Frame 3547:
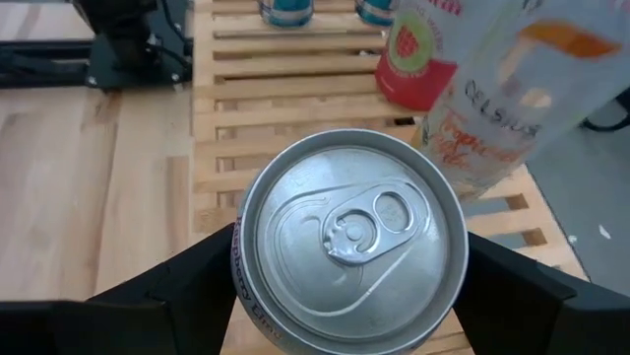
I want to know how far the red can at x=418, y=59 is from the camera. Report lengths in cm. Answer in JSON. {"answer_cm": 21.8}
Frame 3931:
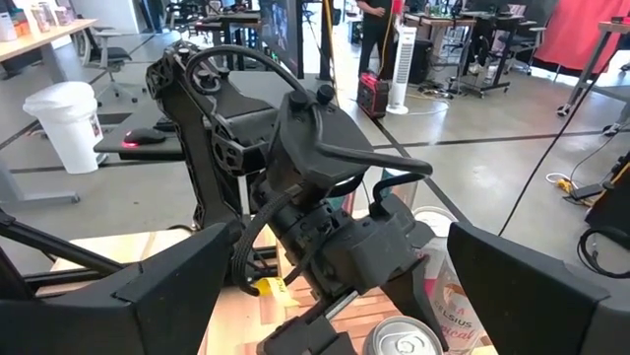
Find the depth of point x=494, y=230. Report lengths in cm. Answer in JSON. {"answer_cm": 203.1}
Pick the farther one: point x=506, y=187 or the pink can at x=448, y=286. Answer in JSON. {"answer": "point x=506, y=187"}
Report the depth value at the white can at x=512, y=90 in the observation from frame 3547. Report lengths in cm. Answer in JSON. {"answer_cm": 12.4}
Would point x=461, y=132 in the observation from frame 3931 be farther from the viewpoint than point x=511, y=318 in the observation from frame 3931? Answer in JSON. {"answer": true}
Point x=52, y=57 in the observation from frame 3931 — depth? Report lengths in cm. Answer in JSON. {"answer_cm": 251.8}
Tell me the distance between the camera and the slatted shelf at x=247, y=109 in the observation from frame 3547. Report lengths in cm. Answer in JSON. {"answer_cm": 24.9}
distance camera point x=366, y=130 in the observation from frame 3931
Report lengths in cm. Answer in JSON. {"answer_cm": 328.4}
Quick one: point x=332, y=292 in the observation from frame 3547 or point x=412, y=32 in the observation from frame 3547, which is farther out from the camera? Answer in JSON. {"answer": "point x=412, y=32 in the observation from frame 3547"}
